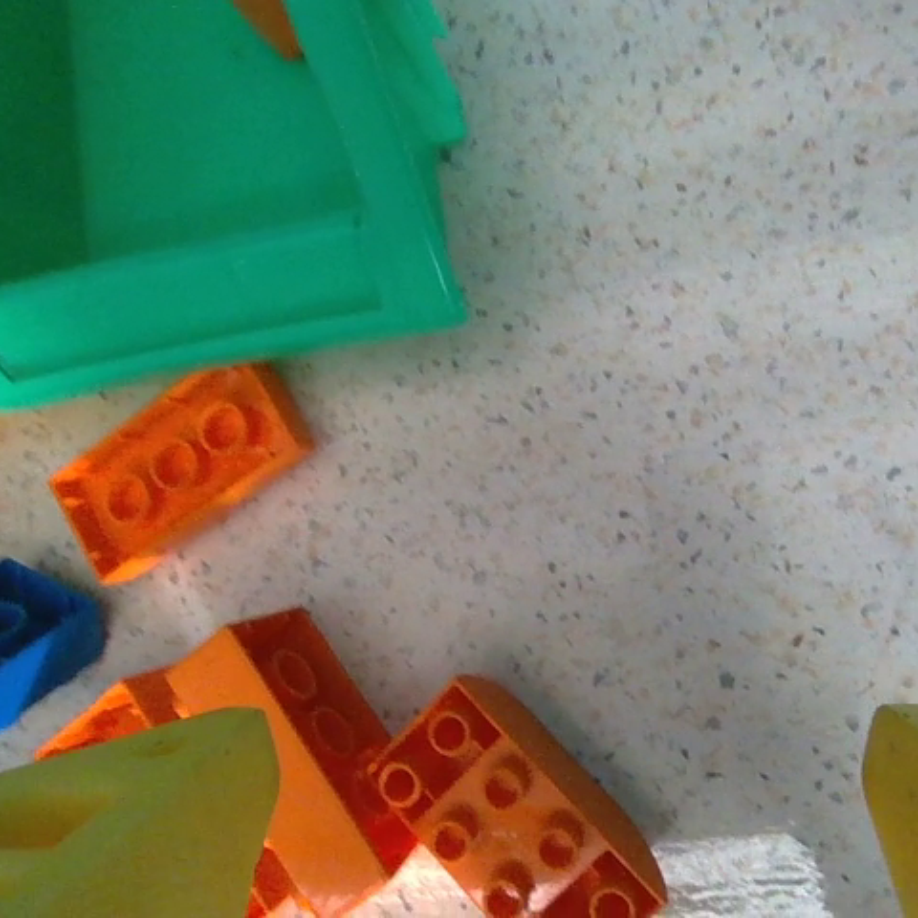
After a quarter turn clockwise of the image, which of the blue brick at (21, 632) or the orange brick at (224, 431) lies closer to the left edge?
1) the orange brick
2) the blue brick
2)
Scrolling through this picture from its upper end, which of the blue brick at (21, 632) or the orange brick at (224, 431) do you come across first?
1) the orange brick
2) the blue brick
1)
If you cropped inward from the left edge of this photo, which would be cut off first, the orange brick at (224, 431) or the blue brick at (21, 632)?
1) the blue brick
2) the orange brick
1)
If a wipe transition reveals the image starting from the right edge, is the gripper revealed after or before the blue brick at (21, 632)?
1) after
2) before
2)
